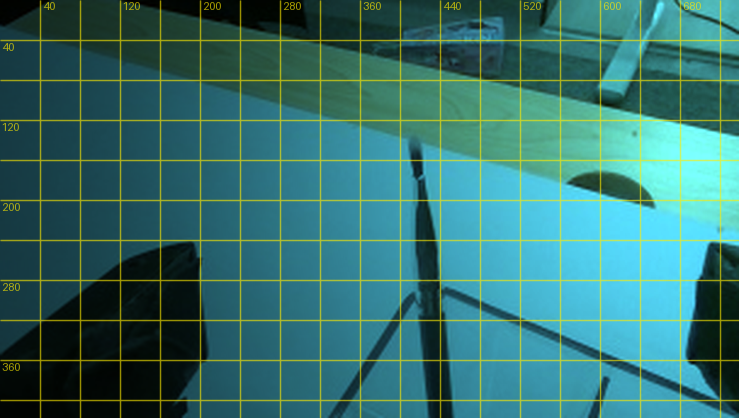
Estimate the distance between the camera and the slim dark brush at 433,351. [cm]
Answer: Roughly 11.2 cm.
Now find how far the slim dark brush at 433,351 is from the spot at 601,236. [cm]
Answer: Roughly 16.6 cm.
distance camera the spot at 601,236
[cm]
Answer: Roughly 24.6 cm.
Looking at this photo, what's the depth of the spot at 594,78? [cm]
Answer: Roughly 140.1 cm.
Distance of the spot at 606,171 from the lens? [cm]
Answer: Roughly 30.3 cm.
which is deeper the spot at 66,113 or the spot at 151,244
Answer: The spot at 66,113.
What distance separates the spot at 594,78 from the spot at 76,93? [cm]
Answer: Roughly 132.6 cm.
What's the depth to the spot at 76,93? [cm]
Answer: Roughly 38.1 cm.
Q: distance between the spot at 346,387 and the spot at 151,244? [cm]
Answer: Roughly 13.3 cm.
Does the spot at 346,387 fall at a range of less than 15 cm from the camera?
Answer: No.
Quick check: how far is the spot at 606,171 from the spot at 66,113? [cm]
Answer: Roughly 34.9 cm.
